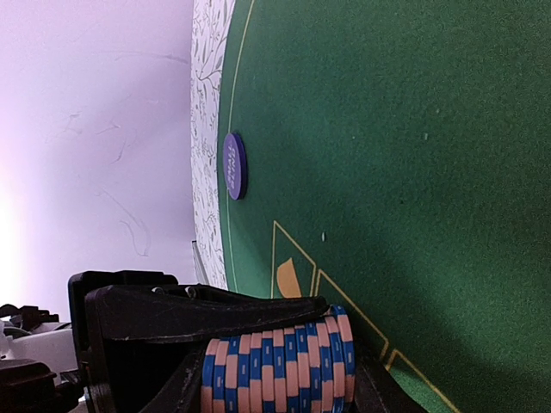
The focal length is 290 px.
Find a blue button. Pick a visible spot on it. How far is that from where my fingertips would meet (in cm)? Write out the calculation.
Where the fingertips would meet: pixel (280, 354), depth ≈ 9.3 cm
Blue button: pixel (234, 165), depth ≈ 19.3 cm
Forward = object depth - fingertip depth = 19.3 - 9.3 = 10.0 cm
Right of the fingertips ≈ -2.9 cm
Down from the fingertips ≈ -7.8 cm
Total distance = √(forward² + right² + down²) = √(10.0² + (-2.9)² + (-7.8)²) = 13.0 cm
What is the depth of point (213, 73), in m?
0.251
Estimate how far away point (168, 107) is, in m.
0.457
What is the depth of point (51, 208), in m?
0.445
